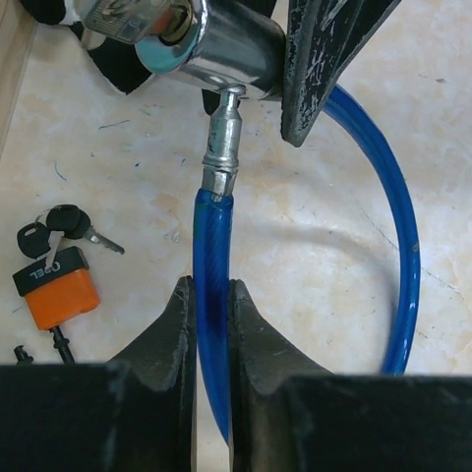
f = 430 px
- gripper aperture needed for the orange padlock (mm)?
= 42
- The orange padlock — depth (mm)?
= 273
